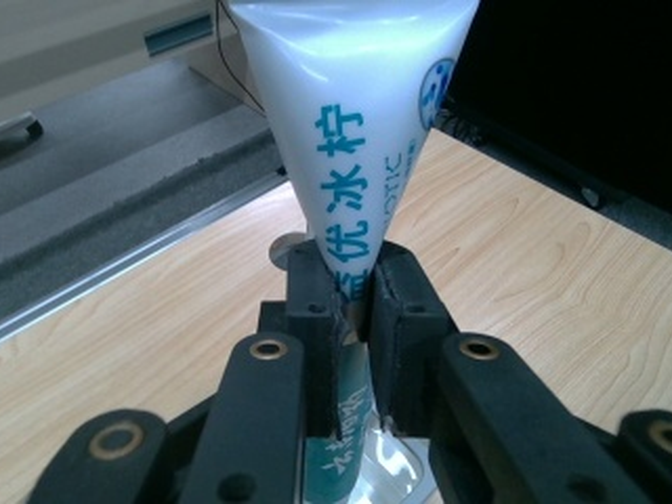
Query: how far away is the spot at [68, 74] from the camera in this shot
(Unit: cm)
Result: Roughly 112.9 centimeters
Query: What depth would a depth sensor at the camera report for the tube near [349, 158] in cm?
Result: Roughly 7.0 centimeters
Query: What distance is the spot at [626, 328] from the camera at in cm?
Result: Roughly 37.2 centimeters
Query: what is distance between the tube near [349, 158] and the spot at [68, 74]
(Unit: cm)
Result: Roughly 134.6 centimeters
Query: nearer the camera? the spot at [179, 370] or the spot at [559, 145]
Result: The spot at [179, 370]
